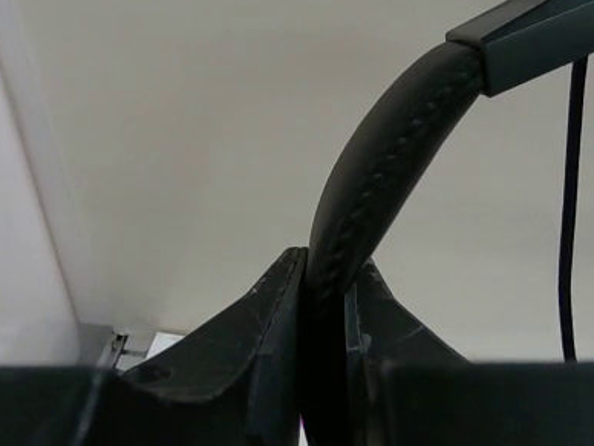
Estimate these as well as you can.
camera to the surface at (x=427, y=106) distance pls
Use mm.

About 104 millimeters from the camera.

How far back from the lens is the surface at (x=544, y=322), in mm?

It's about 695 millimeters away.

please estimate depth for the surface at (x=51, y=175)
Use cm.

I'd estimate 65.7 centimeters.

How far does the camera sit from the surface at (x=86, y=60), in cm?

It's roughly 55.1 centimeters from the lens.

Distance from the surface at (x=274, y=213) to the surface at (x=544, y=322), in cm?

34.8 centimeters

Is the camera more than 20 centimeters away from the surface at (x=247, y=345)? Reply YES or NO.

NO

